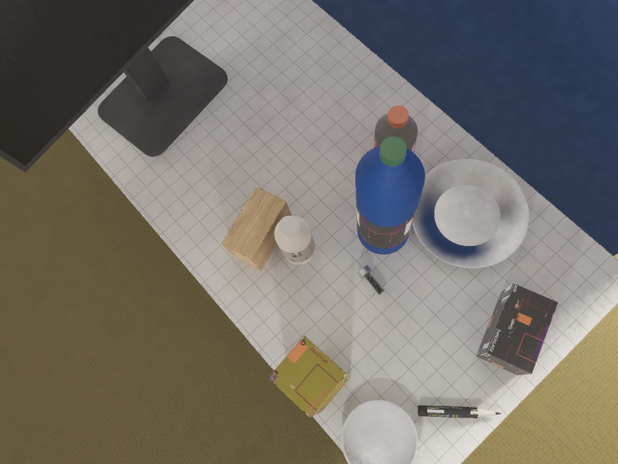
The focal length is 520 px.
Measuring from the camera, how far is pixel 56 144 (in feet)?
5.687

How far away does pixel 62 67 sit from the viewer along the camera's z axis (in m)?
0.774

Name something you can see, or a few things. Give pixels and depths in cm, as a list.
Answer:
- bottle (387,195): 63.7 cm
- bolt (370,278): 84.6 cm
- marker (453,411): 77.7 cm
- bowl (379,435): 78.9 cm

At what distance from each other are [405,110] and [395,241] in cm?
19.6

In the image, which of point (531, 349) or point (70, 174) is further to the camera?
point (70, 174)

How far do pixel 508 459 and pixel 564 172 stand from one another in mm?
731

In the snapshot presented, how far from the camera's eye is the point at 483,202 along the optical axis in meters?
0.878

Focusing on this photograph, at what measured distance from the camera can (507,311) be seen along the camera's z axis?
29.76 inches

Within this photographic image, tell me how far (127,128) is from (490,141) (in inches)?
34.86

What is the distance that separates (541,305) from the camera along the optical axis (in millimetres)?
753

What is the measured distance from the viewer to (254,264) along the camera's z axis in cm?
83.5

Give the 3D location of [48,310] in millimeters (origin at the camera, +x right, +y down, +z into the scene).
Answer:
(-782, 235, 1569)

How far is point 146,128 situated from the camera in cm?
97.6

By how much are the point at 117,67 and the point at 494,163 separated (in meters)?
0.653

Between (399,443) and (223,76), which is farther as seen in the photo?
(223,76)

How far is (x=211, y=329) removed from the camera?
4.932 feet

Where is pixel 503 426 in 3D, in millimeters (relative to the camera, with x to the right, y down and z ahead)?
(503, 503, 1355)
